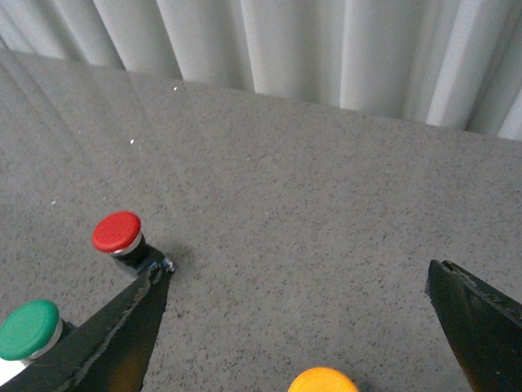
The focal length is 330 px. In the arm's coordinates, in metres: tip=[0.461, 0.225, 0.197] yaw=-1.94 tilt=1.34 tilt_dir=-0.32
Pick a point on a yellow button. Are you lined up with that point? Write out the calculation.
Yellow button: at (318, 379)
Going straight down, the gripper lands at: (305, 378)
Gap right in the image ≈ 0.007 m
Gap up in the image ≈ -0.001 m
Image right, in the arm's axes = (cos(yaw), sin(yaw)) = (cos(-1.94), sin(-1.94)) = (-0.361, -0.933)
Image up, in the arm's axes = (-sin(yaw), cos(yaw)) = (0.933, -0.361)
Move = gap right × image right + gap up × image up = 0.007 × (-0.361, -0.933) + (-0.001) × (0.933, -0.361) = (-0.003, -0.006) m
Target = tip + move = (0.461, 0.225) + (-0.003, -0.006) = (0.458, 0.219) m
Length of the move = √((-0.003)² + (-0.006)²) = 0.007 m
Lined up (within 0.02 m)? 0.007 < 0.02, so yes
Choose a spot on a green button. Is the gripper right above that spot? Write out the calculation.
Green button: at (28, 330)
Going straight down, the gripper lands at: (305, 378)
Gap right in the image ≈ -0.168 m
Gap up in the image ≈ 0.029 m
Image right, in the arm's axes = (cos(yaw), sin(yaw)) = (cos(-1.94), sin(-1.94)) = (-0.361, -0.933)
Image up, in the arm's axes = (-sin(yaw), cos(yaw)) = (0.933, -0.361)
Move = gap right × image right + gap up × image up = -0.168 × (-0.361, -0.933) + 0.029 × (0.933, -0.361) = (0.088, 0.146) m
Target = tip + move = (0.461, 0.225) + (0.088, 0.146) = (0.549, 0.371) m
Length of the move = √(0.088² + 0.146²) = 0.170 m
Lined up (within 0.02 m)? 0.170 ≥ 0.02, so no
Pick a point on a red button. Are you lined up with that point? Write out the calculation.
Red button: at (118, 229)
Going straight down, the gripper lands at: (305, 378)
Gap right in the image ≈ -0.132 m
Gap up in the image ≈ 0.105 m
Image right, in the arm's axes = (cos(yaw), sin(yaw)) = (cos(-1.94), sin(-1.94)) = (-0.361, -0.933)
Image up, in the arm's axes = (-sin(yaw), cos(yaw)) = (0.933, -0.361)
Move = gap right × image right + gap up × image up = -0.132 × (-0.361, -0.933) + 0.105 × (0.933, -0.361) = (0.146, 0.085) m
Target = tip + move = (0.461, 0.225) + (0.146, 0.085) = (0.607, 0.310) m
Length of the move = √(0.146² + 0.085²) = 0.169 m
Lined up (within 0.02 m)? 0.169 ≥ 0.02, so no
